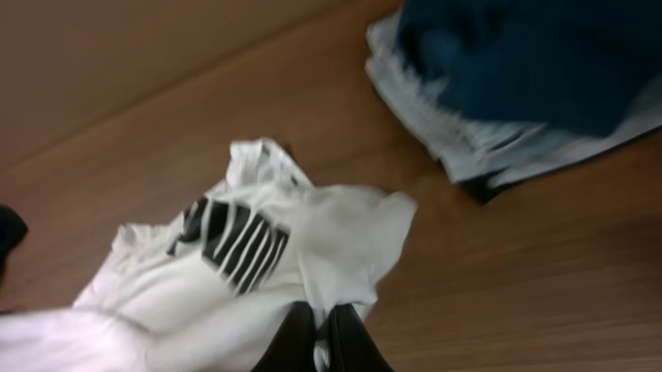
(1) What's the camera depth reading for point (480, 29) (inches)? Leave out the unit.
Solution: 11.4
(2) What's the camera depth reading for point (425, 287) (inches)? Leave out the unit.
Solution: 13.8
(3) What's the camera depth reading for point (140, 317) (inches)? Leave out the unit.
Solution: 17.0
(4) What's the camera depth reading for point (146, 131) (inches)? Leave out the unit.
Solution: 21.4
